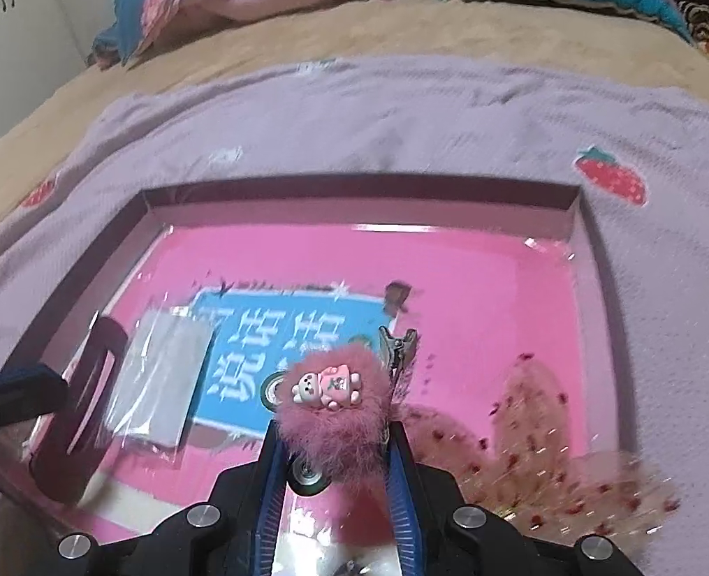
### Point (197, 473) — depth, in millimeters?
It's 167 millimeters away.

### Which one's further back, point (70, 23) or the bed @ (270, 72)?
Point (70, 23) is farther.

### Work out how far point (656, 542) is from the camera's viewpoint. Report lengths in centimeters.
Maybe 11.2 centimeters.

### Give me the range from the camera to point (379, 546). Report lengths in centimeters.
That's 13.6 centimeters.

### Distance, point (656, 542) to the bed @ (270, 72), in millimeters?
Best guess: 573 millimeters.

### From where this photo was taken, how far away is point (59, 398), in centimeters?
The depth is 15.4 centimeters.

